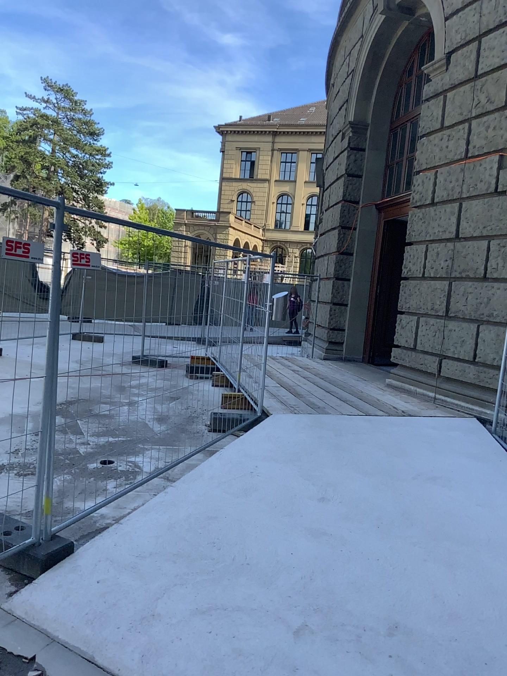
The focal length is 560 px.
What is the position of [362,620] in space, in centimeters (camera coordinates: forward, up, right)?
(264, -136, 51)

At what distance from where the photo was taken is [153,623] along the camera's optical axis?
254cm

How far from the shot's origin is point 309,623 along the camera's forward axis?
260cm

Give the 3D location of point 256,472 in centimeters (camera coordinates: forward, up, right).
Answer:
(434, -110, 3)

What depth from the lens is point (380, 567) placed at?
309cm

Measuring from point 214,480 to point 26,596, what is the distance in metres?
1.70

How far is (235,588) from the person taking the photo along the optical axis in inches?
111

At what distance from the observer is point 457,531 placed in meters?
3.58

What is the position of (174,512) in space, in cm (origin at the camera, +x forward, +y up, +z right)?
(358, -116, -50)

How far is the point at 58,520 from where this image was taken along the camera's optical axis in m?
3.50

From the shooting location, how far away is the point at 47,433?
3.01m

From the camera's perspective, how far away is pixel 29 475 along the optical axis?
420 cm

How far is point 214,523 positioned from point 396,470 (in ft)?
5.82

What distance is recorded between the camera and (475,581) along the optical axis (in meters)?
3.03
